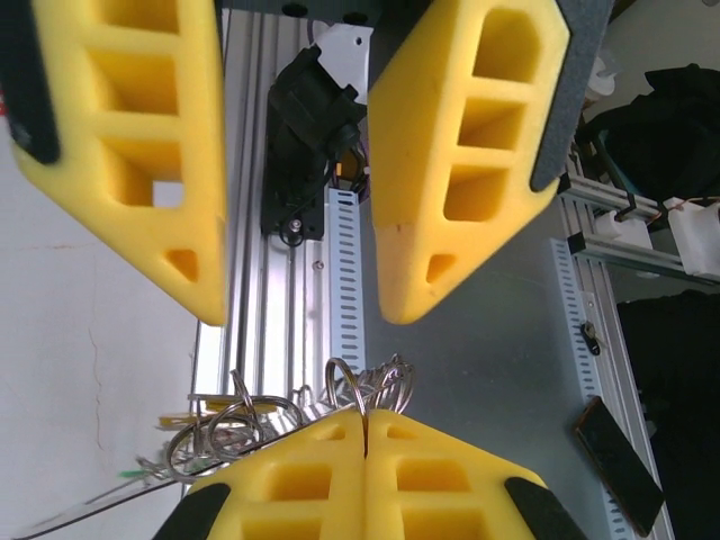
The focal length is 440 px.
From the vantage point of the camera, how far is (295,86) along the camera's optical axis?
0.39 meters

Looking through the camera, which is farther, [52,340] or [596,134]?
[596,134]

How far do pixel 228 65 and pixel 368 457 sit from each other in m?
0.56

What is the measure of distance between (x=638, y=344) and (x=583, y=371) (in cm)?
19.8

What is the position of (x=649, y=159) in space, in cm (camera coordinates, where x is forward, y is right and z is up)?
(151.7, 100.1, 38.2)

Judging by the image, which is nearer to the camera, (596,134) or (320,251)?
(320,251)

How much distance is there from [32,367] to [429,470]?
385 mm

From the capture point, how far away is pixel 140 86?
6.4 cm

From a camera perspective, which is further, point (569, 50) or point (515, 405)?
point (515, 405)

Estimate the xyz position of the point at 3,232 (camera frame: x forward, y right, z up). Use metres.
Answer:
(0.365, -0.298, 0.031)

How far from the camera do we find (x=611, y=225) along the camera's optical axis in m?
0.76

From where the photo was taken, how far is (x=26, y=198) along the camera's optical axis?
1.251 ft

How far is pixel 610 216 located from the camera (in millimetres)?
759

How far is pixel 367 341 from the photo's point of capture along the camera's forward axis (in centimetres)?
48.7

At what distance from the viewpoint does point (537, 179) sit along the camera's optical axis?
78 mm

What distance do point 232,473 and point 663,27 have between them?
210.4 centimetres

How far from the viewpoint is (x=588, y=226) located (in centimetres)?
75.4
